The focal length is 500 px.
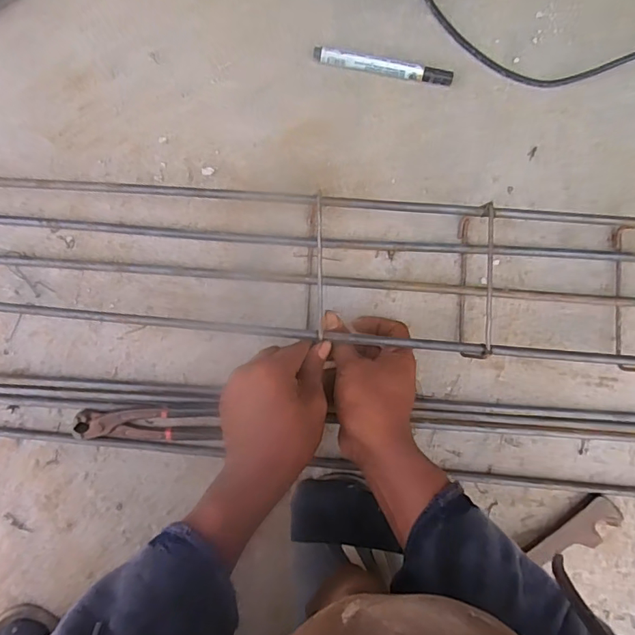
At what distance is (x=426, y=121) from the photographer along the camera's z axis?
1.718 feet

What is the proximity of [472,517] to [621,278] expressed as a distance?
12.11 inches

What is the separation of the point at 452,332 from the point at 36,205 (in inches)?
18.22

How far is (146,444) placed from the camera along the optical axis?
52.7cm

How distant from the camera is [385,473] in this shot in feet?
1.318

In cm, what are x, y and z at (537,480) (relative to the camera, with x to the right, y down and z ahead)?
(23.1, 17.1, 52.3)

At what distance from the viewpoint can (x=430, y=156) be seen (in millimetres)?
526

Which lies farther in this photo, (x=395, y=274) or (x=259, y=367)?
(x=395, y=274)

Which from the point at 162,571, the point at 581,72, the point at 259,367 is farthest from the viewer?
the point at 581,72

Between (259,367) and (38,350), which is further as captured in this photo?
(38,350)

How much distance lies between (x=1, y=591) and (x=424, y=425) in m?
0.485

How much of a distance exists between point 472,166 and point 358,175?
4.74 inches

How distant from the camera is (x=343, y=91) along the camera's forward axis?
0.520 meters

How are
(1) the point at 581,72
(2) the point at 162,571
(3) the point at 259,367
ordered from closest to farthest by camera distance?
(2) the point at 162,571 < (3) the point at 259,367 < (1) the point at 581,72

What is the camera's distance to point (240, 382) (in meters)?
0.393

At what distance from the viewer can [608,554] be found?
0.525m

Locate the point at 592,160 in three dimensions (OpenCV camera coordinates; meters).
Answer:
(0.290, -0.165, 0.525)

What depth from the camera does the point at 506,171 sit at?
0.520m

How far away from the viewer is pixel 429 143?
1.723ft

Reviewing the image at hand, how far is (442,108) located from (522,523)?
443 mm

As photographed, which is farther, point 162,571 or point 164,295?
point 164,295

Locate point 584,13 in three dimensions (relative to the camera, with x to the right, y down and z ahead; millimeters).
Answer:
(278, -316, 519)

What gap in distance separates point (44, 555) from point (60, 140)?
1.465ft
